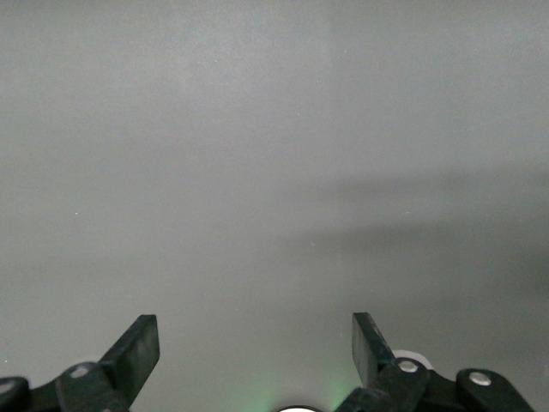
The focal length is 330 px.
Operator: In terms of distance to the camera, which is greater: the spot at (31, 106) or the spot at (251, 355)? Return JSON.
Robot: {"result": "spot at (251, 355)"}
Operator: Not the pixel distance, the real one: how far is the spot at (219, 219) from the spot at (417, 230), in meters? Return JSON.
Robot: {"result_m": 0.319}
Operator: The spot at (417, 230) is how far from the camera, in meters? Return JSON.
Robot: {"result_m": 0.529}
